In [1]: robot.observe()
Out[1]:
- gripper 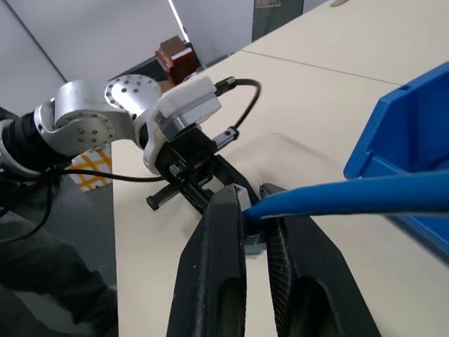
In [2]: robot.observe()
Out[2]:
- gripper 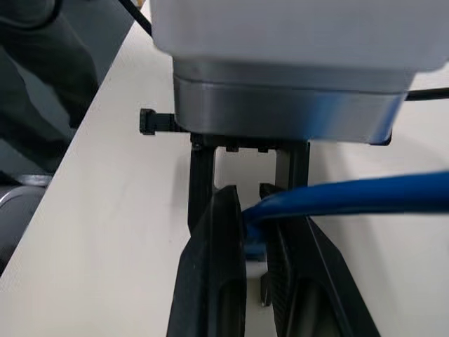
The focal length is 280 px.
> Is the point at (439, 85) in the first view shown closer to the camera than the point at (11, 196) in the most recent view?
yes
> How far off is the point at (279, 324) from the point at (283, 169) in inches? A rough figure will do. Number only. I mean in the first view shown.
9
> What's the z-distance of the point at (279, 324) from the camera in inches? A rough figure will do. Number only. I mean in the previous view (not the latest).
3
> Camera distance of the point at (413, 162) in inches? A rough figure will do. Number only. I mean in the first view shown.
8
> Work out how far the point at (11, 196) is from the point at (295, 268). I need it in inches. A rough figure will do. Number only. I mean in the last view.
13
